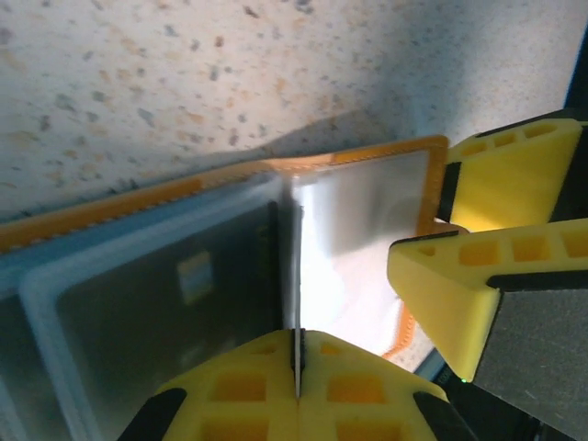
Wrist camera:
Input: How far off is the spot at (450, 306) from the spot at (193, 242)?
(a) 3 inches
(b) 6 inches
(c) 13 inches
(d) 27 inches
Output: a
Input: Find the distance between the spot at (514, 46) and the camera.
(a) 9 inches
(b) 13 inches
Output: a
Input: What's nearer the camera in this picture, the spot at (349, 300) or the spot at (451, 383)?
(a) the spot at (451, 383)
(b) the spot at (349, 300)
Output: b
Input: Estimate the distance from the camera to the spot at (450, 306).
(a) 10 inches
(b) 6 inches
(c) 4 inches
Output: c
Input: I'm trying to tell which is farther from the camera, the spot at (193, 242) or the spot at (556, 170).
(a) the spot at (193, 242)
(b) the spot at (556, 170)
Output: b
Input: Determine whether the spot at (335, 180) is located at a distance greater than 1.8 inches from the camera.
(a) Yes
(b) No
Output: a
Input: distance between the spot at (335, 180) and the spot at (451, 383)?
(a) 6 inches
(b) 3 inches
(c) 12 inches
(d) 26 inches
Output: c
